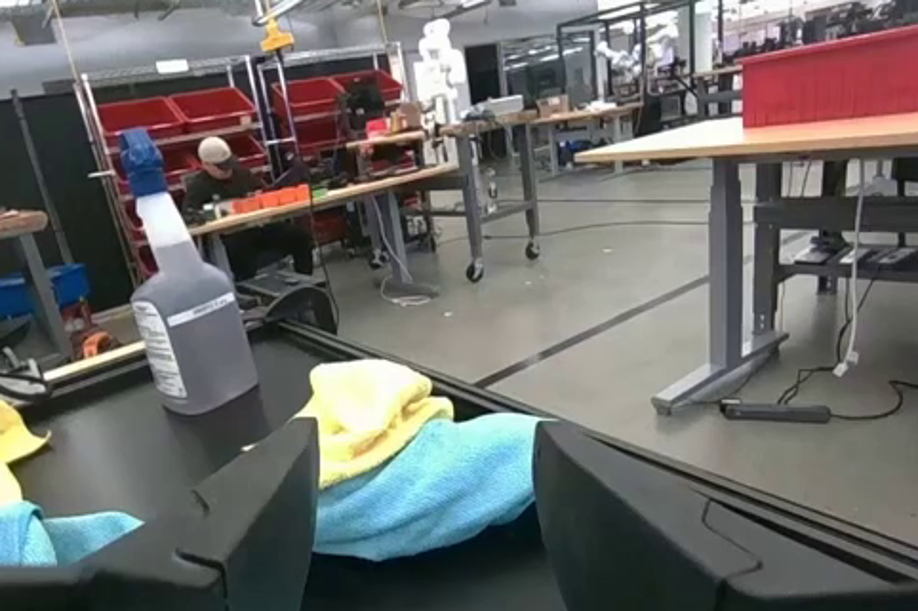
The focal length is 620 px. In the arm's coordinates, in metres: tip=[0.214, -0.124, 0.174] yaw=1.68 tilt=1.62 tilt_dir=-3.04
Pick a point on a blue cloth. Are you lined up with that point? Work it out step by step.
Blue cloth: at (452, 486)
Going straight down, the gripper lands: below the picture
Offset right in the picture ≈ 0.006 m
Offset up in the picture ≈ 0.204 m
Picture right, in the arm's axes = (cos(yaw), sin(yaw)) = (cos(1.68), sin(1.68)) = (-0.109, 0.994)
Picture up, in the arm's axes = (-sin(yaw), cos(yaw)) = (-0.994, -0.109)
Move = offset right · picture right + offset up · picture up = 0.006 · (-0.109, 0.994) + 0.204 · (-0.994, -0.109) = (-0.203, -0.016) m
New position = tip + move = (0.214, -0.124) + (-0.203, -0.016) = (0.011, -0.140) m
Distance to move = √((-0.203)² + (-0.016)²) = 0.204 m
Lined up (within 0.02 m)? 0.204 ≥ 0.02, so no
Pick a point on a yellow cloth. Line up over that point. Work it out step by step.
Yellow cloth: at (372, 406)
Going straight down, the gripper lands: below the picture
Offset right in the picture ≈ -0.032 m
Offset up in the picture ≈ 0.250 m
Picture right, in the arm's axes = (cos(yaw), sin(yaw)) = (cos(1.68), sin(1.68)) = (-0.109, 0.994)
Picture up, in the arm's axes = (-sin(yaw), cos(yaw)) = (-0.994, -0.109)
Move = offset right · picture right + offset up · picture up = -0.032 · (-0.109, 0.994) + 0.250 · (-0.994, -0.109) = (-0.245, -0.059) m
New position = tip + move = (0.214, -0.124) + (-0.245, -0.059) = (-0.031, -0.183) m
Distance to move = √((-0.245)² + (-0.059)²) = 0.252 m
Lined up to begin with (within 0.02 m)? 0.252 ≥ 0.02, so no
